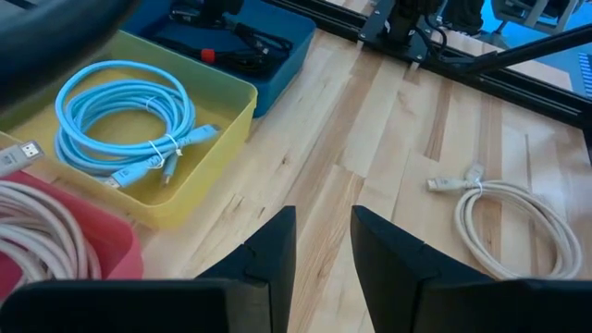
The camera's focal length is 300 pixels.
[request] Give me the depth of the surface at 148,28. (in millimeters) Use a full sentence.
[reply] From where the picture was taken, the surface at 148,28 is about 473 mm away.
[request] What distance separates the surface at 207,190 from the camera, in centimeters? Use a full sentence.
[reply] In this image, the depth of the surface at 207,190 is roughly 34.2 cm.
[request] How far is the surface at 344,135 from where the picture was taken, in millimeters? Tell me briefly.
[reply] The surface at 344,135 sits 424 mm from the camera.
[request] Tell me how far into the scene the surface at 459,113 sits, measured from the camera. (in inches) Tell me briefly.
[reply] The surface at 459,113 is at a depth of 19.4 in.
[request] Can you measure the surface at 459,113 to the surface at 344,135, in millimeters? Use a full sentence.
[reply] The direct distance between the surface at 459,113 and the surface at 344,135 works out to 216 mm.
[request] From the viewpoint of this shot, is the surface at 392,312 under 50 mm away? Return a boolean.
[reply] False
